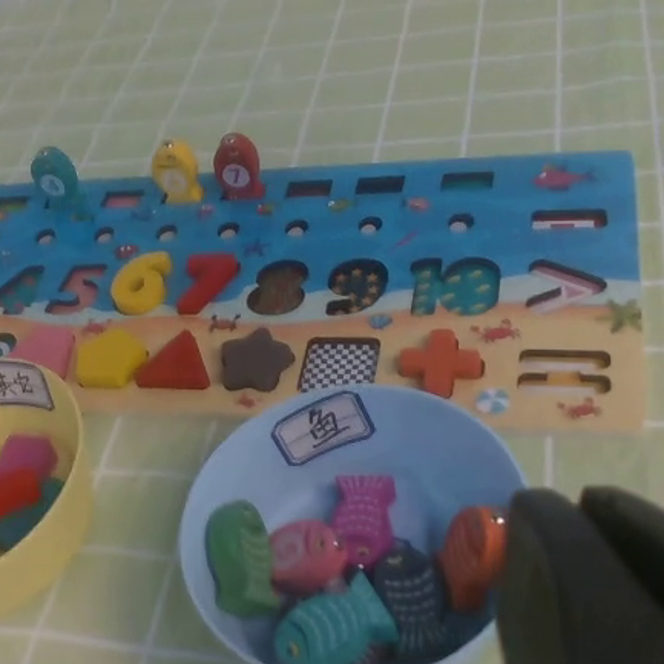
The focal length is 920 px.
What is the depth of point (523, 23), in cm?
57.9
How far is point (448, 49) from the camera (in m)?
0.582
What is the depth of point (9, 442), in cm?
43.1
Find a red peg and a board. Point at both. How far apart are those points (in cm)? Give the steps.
Red peg: at (236, 157), depth ≈ 50.9 cm
Board: at (509, 253), depth ≈ 44.1 cm
Gap across the image ≈ 14.2 cm
Depth gap = 50.9 - 44.1 = 6.8 cm
Total distance = √(gap across the image² + depth gap²) = √(14.2² + 6.8²) = 15.7 cm
